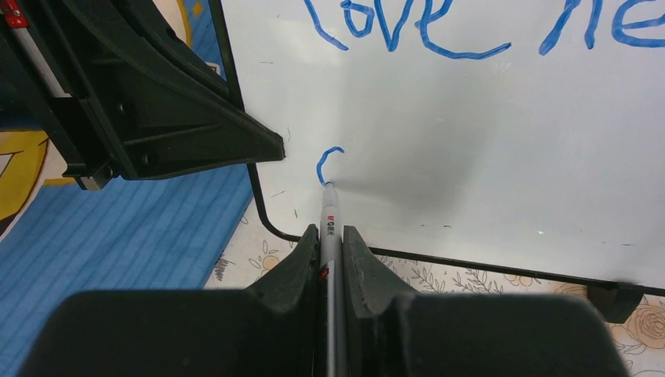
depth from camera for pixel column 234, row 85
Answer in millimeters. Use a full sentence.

In camera coordinates, pixel column 234, row 85 has a depth of 170mm.

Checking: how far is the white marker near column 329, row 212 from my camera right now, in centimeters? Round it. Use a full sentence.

The white marker near column 329, row 212 sits 17cm from the camera.

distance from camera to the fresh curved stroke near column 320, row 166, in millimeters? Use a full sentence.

Seen from the camera, the fresh curved stroke near column 320, row 166 lies at a depth of 191mm.

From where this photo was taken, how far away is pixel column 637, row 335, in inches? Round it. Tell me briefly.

From the lens, pixel column 637, row 335 is about 8in away.

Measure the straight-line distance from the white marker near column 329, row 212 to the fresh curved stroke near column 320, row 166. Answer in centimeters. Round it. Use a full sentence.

The straight-line distance between the white marker near column 329, row 212 and the fresh curved stroke near column 320, row 166 is 3cm.

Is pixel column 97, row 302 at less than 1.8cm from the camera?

No.

